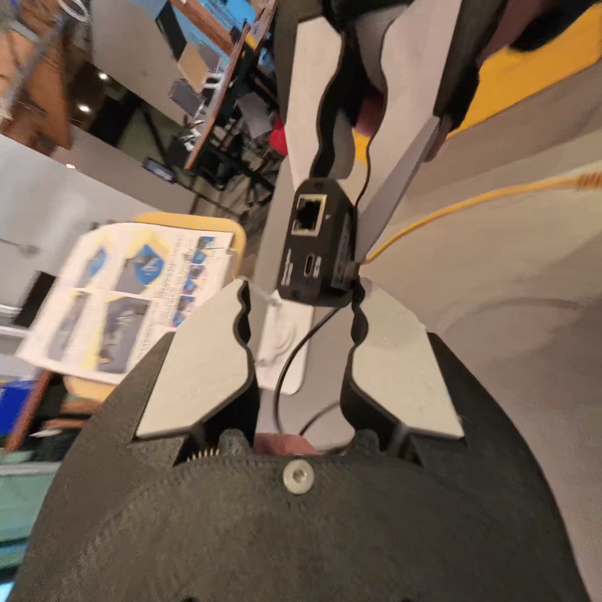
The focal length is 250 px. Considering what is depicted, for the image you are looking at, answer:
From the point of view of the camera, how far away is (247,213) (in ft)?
10.97

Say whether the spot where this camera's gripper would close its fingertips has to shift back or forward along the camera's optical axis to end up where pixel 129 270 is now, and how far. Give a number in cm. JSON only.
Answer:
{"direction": "forward", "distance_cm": 30.6}

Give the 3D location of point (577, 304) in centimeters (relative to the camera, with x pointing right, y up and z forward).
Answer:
(23.1, -0.3, 21.1)

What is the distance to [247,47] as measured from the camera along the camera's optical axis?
7.559 feet

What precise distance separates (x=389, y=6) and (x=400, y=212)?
30.7cm

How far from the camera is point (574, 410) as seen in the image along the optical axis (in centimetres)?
19.4

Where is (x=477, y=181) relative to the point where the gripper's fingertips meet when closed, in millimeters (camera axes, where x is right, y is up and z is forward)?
(217, 137, 169)

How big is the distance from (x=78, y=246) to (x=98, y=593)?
2.417 ft

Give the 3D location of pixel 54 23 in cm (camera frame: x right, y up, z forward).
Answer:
(-354.7, 398.4, 363.3)

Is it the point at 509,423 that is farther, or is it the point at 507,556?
the point at 509,423

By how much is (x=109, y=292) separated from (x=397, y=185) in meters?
0.50

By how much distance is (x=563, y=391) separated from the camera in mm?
202

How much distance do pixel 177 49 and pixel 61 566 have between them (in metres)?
2.99

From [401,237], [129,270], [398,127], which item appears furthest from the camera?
[129,270]

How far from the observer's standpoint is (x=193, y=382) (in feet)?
0.24

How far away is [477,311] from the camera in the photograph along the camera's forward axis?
26.8 cm

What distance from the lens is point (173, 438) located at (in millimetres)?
59

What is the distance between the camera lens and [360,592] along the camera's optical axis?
3.7 centimetres

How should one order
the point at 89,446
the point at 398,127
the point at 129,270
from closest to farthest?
the point at 89,446 → the point at 398,127 → the point at 129,270

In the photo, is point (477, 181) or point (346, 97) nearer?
point (346, 97)

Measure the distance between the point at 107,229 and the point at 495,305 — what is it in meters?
0.65

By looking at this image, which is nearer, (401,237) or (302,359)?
(401,237)

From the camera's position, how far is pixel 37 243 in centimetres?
344.3

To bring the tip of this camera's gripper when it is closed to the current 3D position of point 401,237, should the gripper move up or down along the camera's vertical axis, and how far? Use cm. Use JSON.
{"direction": "up", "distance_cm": 8.3}

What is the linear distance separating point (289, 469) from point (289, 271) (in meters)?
0.07

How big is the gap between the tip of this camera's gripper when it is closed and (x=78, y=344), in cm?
46.5

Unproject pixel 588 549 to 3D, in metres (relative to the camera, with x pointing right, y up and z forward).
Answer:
(0.194, -0.167, 0.170)
